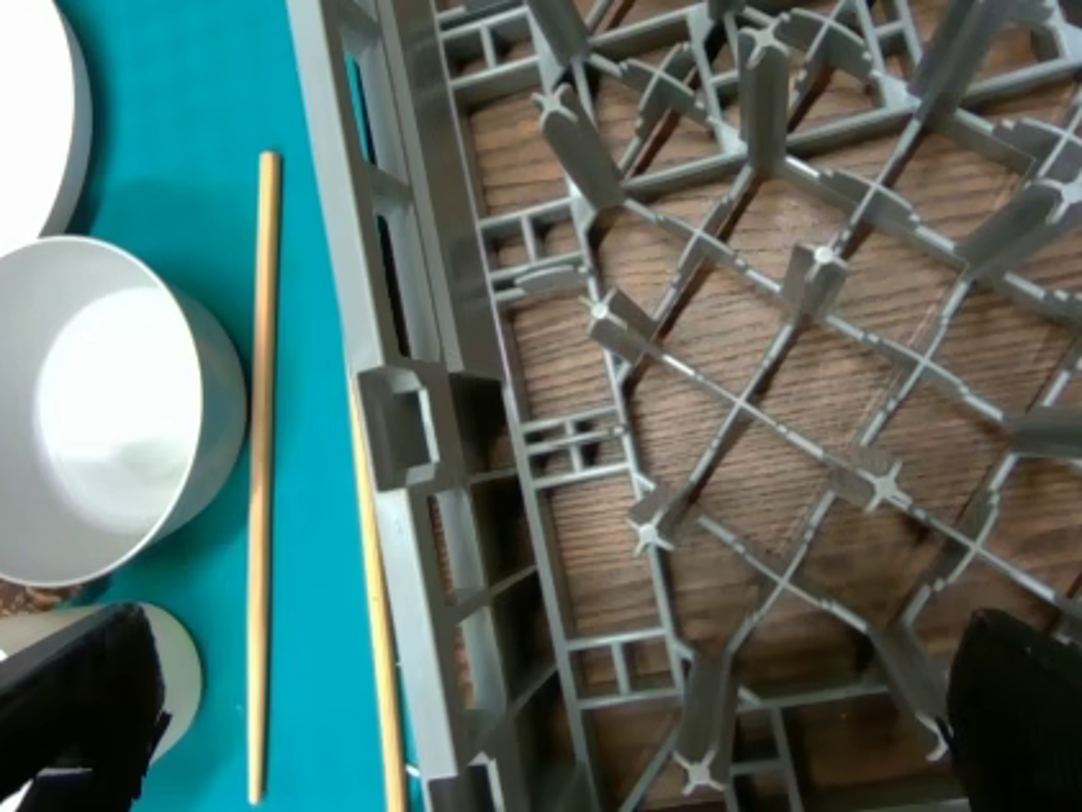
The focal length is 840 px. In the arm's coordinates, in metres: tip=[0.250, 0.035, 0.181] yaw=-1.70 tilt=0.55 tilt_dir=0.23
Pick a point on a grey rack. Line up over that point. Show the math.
Grey rack: pixel (445, 386)
Going straight down, the gripper lands at: (670, 502)
Error right in the image: about -0.059 m
Error up in the image: about 0.035 m
Image right, in the arm's axes = (cos(yaw), sin(yaw)) = (cos(-1.70), sin(-1.70)) = (-0.129, -0.992)
Image up, in the arm's axes = (-sin(yaw), cos(yaw)) = (0.992, -0.129)
Move = error right * image right + error up * image up = -0.059 * (-0.129, -0.992) + 0.035 * (0.992, -0.129) = (0.042, 0.054) m
Goal = tip + move = (0.250, 0.035) + (0.042, 0.054) = (0.292, 0.089) m
Length of the move = sqrt(0.042^2 + 0.054^2) = 0.068 m
Already lined up (within 0.02 m)? 0.068 >= 0.02, so no
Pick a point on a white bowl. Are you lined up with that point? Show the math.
White bowl: pixel (75, 414)
Going straight down, the gripper lands at: (670, 502)
Error right in the image: about -0.234 m
Error up in the image: about 0.026 m
Image right, in the arm's axes = (cos(yaw), sin(yaw)) = (cos(-1.70), sin(-1.70)) = (-0.129, -0.992)
Image up, in the arm's axes = (-sin(yaw), cos(yaw)) = (0.992, -0.129)
Move = error right * image right + error up * image up = -0.234 * (-0.129, -0.992) + 0.026 * (0.992, -0.129) = (0.056, 0.229) m
Goal = tip + move = (0.250, 0.035) + (0.056, 0.229) = (0.306, 0.264) m
Length of the move = sqrt(0.056^2 + 0.229^2) = 0.236 m
Lined up (within 0.02 m)? 0.236 >= 0.02, so no
